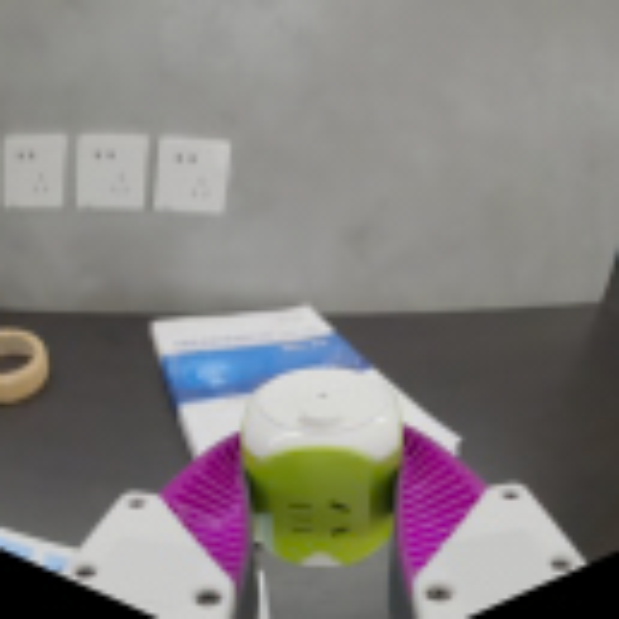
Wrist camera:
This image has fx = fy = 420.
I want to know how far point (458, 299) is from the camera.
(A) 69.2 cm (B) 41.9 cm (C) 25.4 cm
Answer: A
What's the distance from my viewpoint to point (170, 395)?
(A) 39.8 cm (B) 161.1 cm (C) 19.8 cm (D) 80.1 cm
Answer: A
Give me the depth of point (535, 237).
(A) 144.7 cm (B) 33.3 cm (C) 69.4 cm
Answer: C
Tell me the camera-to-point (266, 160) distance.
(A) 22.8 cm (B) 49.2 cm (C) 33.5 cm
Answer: B
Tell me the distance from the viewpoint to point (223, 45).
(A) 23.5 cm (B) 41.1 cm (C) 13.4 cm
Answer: B
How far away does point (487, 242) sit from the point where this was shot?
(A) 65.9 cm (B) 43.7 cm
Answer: A
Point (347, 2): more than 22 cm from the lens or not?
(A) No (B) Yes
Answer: B
